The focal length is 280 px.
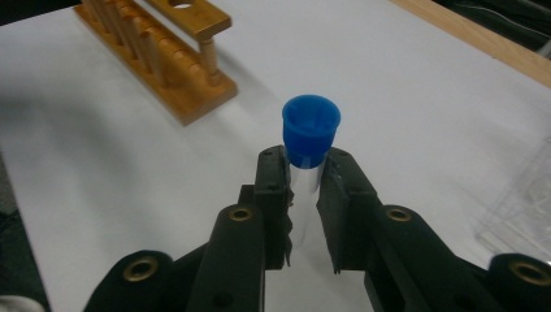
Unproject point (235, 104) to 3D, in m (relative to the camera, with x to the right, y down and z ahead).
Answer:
(-0.040, -0.052, 0.290)

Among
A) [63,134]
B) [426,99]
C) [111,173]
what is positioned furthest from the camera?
[426,99]

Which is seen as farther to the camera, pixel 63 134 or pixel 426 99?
pixel 426 99

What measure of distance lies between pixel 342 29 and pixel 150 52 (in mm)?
248

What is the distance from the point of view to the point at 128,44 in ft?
0.943

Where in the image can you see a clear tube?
(299, 195)

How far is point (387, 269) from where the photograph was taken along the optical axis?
6.6 centimetres

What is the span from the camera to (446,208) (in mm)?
233

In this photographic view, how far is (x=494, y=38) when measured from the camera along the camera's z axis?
410 mm

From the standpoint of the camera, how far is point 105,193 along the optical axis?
22.9 cm

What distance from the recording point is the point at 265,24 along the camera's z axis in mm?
373

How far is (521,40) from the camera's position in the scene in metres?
1.441

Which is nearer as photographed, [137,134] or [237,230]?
[237,230]

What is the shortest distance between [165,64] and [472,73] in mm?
351

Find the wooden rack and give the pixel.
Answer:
[160, 53]

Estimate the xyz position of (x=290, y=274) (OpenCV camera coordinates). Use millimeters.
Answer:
(11, 85, 200)

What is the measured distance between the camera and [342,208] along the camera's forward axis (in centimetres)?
7.5

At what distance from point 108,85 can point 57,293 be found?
202 mm

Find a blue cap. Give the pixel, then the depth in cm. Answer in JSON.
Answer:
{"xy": [309, 130], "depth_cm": 6.8}

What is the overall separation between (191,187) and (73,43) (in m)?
0.254
